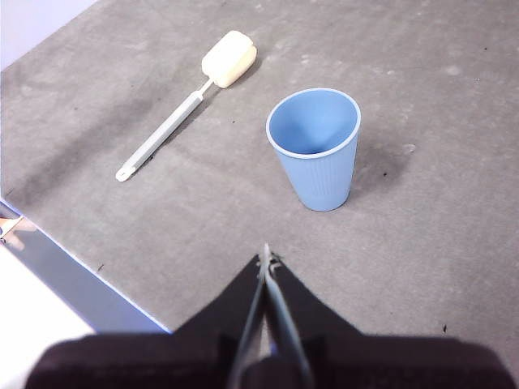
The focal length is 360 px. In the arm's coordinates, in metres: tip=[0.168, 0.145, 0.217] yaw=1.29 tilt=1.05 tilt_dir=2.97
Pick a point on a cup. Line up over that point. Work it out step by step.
Cup: pixel (312, 126)
Going straight down, the gripper lands at: (310, 386)
Offset right in the picture ≈ 0.023 m
Offset up in the picture ≈ 0.212 m
Picture right, in the arm's axes = (cos(yaw), sin(yaw)) = (cos(1.29), sin(1.29)) = (0.277, 0.961)
Picture up, in the arm's axes = (-sin(yaw), cos(yaw)) = (-0.961, 0.277)
Move = offset right × picture right + offset up × picture up = 0.023 × (0.277, 0.961) + 0.212 × (-0.961, 0.277) = (-0.197, 0.081) m
Target = tip + move = (0.168, 0.145) + (-0.197, 0.081) = (-0.029, 0.226) m
Length of the move = √((-0.197)² + 0.081²) = 0.213 m
Lined up before moving (within 0.02 m)? 0.213 ≥ 0.02, so no
